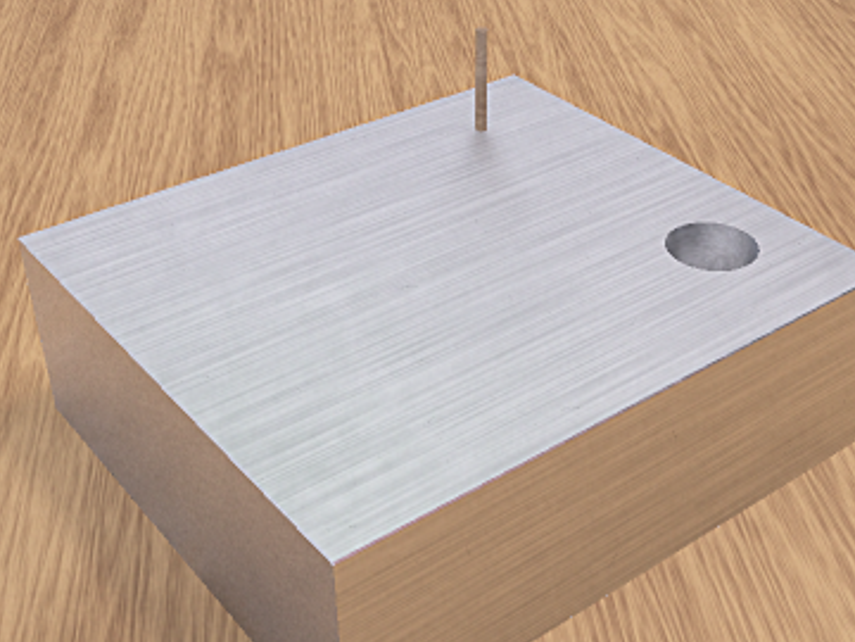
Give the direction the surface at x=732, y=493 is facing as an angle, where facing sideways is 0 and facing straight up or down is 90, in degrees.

0

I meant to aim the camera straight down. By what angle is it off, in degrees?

55

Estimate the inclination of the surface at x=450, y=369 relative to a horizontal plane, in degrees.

0

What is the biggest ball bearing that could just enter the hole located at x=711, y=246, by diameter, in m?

0.027

